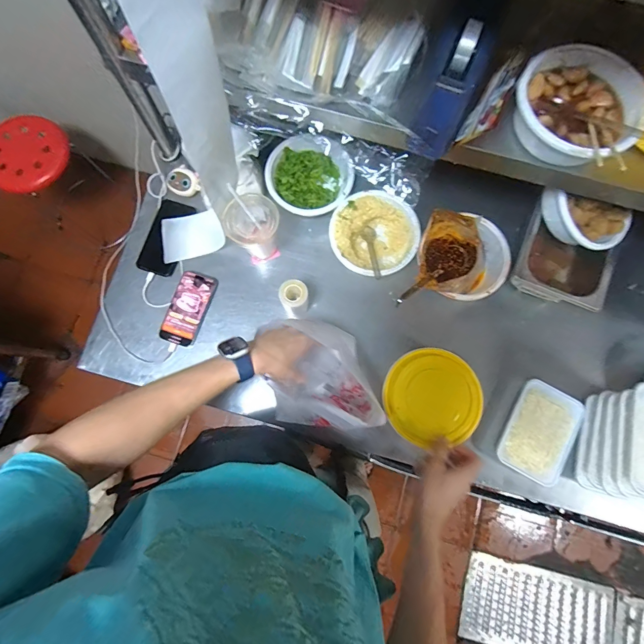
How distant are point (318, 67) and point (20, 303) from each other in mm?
1819

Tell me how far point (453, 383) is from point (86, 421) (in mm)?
534

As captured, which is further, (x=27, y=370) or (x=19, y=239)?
(x=19, y=239)

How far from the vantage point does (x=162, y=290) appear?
72.0 cm

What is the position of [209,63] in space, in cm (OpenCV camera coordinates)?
(-13.6, -31.1, 43.0)

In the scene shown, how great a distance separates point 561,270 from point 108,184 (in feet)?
5.697

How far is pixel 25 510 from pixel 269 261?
21.15 inches

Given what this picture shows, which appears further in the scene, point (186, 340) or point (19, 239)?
point (19, 239)

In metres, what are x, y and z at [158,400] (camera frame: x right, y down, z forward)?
(-0.194, 0.093, 0.422)

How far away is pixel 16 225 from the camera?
5.094ft

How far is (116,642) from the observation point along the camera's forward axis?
0.204 m

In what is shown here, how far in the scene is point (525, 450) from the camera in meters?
0.635

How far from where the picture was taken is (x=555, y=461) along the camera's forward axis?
2.056 feet

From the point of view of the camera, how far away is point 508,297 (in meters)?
0.712

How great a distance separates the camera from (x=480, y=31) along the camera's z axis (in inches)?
17.35

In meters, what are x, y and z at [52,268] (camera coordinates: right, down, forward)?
(-1.238, -0.244, 1.639)

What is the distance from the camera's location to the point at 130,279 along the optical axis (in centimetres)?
71.8

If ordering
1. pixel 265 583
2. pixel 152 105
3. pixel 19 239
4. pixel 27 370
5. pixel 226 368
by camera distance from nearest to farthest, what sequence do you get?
pixel 265 583
pixel 226 368
pixel 152 105
pixel 27 370
pixel 19 239

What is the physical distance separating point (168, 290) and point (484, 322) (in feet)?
2.097

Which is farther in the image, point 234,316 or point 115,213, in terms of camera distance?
point 115,213

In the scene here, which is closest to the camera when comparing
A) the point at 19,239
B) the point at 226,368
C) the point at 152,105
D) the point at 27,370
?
the point at 226,368

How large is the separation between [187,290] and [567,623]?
1781 mm

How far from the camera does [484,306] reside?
71.4 centimetres
